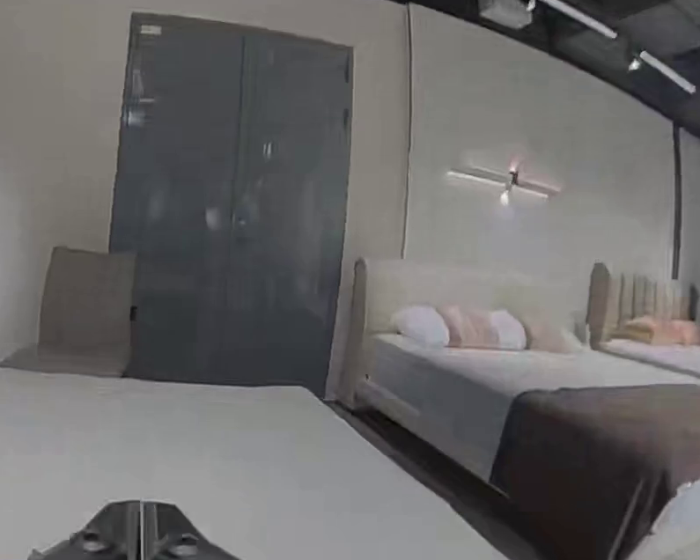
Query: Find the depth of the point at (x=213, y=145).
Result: Looks like 2.848 m.
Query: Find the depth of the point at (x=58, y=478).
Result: Looks like 0.628 m.
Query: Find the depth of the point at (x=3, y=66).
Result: Looks like 2.242 m.
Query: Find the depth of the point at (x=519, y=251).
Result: Looks like 3.866 m.
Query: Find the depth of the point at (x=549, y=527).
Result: Looks like 1.545 m.
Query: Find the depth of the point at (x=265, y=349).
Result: Looks like 3.090 m.
